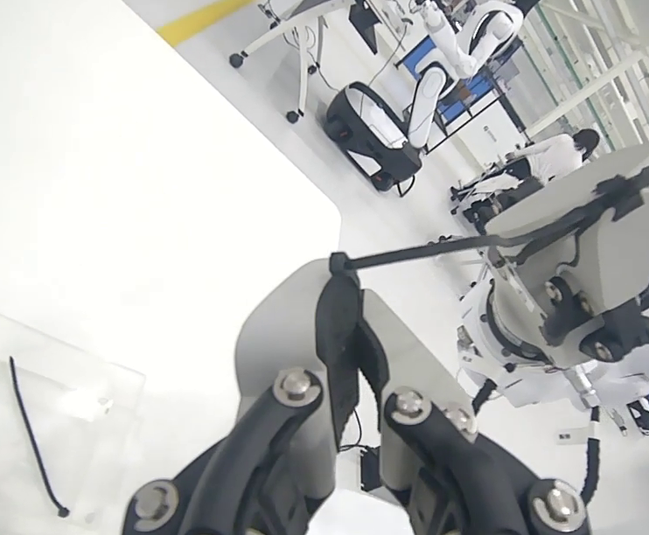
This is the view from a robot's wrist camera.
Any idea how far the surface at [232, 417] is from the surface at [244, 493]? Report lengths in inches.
11.7

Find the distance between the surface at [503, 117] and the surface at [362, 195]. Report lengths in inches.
119.6

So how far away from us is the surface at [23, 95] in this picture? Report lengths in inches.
14.9

